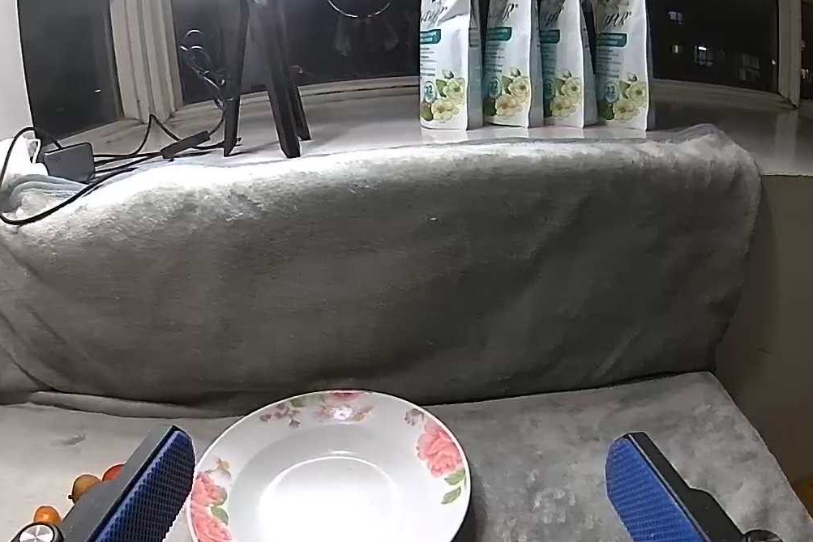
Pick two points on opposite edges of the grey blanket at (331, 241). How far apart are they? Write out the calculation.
Actual span ≈ 17.5 cm
Edges: (326, 155), (341, 385)
Span in pixels = sqrt((341 - 326)^2 + (385 - 155)^2) = 230 px
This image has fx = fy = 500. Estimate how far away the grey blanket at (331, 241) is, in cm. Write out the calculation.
Depth = focal length * actual span / span in pixels = 500 * 17.5 / 230 = 38.0 cm
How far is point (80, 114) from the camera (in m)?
0.827
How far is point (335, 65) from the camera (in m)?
1.045
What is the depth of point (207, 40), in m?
1.000
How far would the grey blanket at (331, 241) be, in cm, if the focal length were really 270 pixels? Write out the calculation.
Depth = focal length * actual span / span in pixels = 270 * 17.5 / 230 = 20.5 cm
